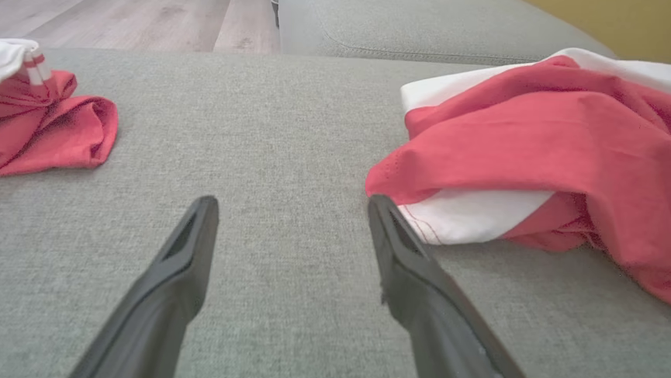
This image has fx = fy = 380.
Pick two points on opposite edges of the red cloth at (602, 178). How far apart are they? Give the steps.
Real size ≈ 8.4 cm
Opposite edges: (579, 244), (637, 85)
Apparent size = √((637 - 579)² + (244 - 85)²) = 169 px
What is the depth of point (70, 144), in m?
0.217
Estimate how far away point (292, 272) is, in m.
0.166
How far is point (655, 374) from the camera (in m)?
0.142
